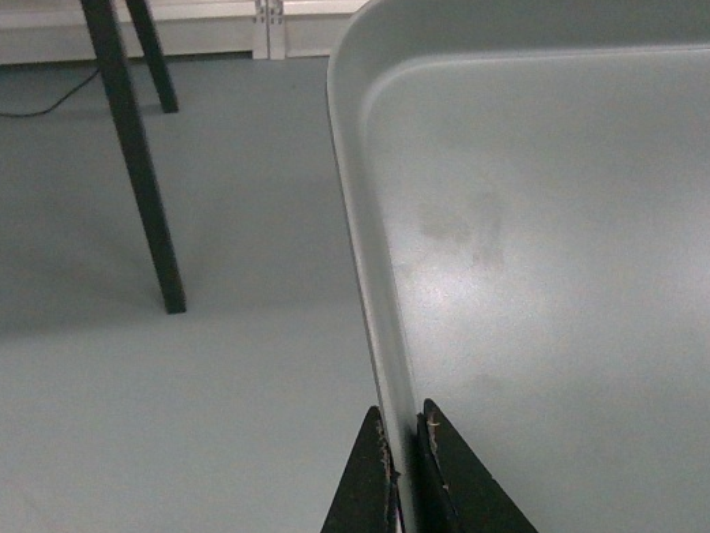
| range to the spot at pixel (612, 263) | 0.122 m |
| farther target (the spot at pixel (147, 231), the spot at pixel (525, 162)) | The spot at pixel (147, 231) |
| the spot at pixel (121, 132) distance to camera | 0.823 m |
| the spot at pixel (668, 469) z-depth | 0.101 m |
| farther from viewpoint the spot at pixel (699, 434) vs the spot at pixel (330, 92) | The spot at pixel (330, 92) |
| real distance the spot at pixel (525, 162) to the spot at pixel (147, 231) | 0.876 m |
